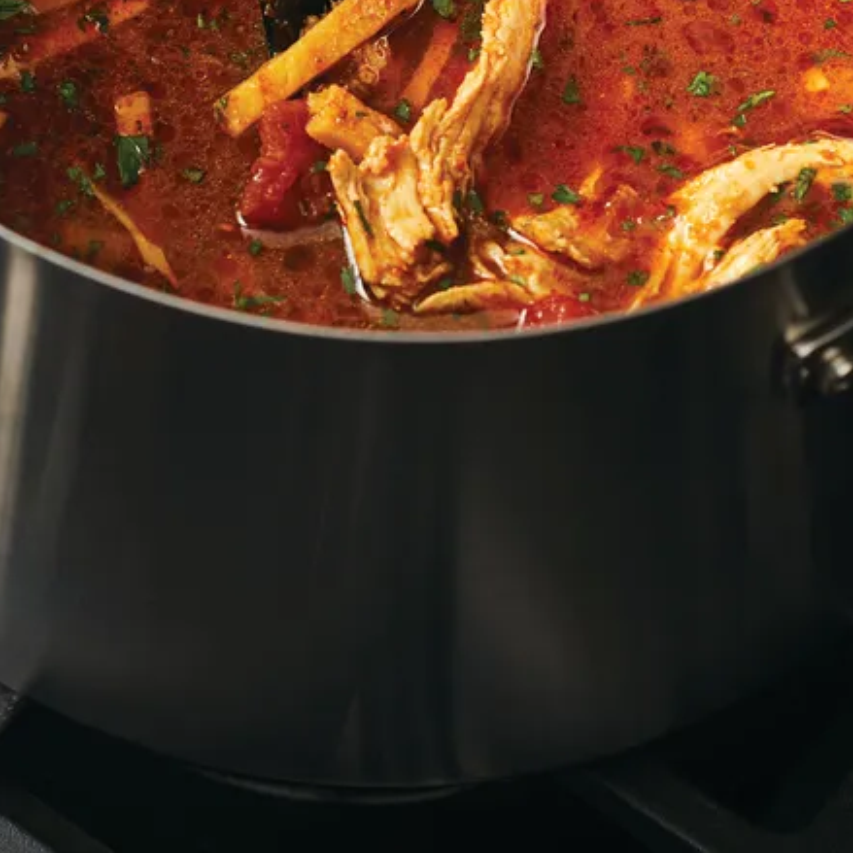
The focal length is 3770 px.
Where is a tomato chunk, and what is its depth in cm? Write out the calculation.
Position in the image: (280, 171)
Edge pixels: (269, 232), (292, 98)
Span in the image = sqrt((292 - 269)**2 + (232 - 98)**2) = 136 px
Actual span ~ 2.3 cm
Depth = focal length * actual span / span in the image = 3770 * 2.3 / 136 = 63.8 cm
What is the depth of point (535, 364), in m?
0.517
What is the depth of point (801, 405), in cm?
55.3
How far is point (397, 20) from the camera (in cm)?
65.7
